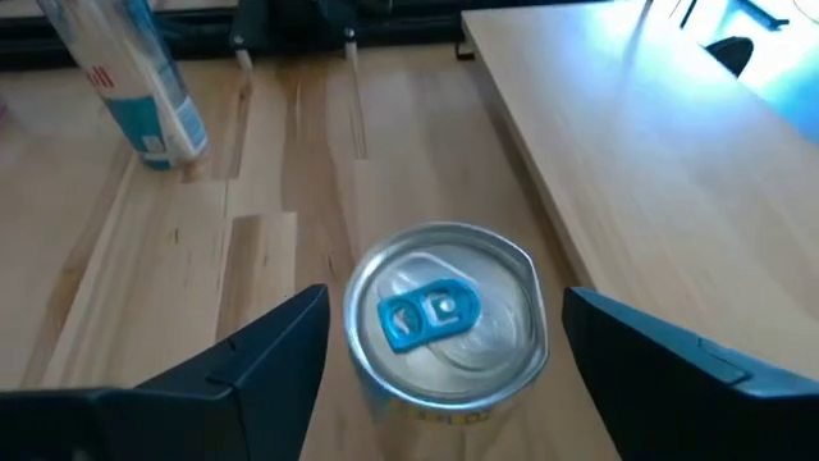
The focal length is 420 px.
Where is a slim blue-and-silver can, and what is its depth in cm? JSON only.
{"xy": [106, 30], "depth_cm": 23.9}
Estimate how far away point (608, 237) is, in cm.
23.1
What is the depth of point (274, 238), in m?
0.283
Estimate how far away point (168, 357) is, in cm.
23.0
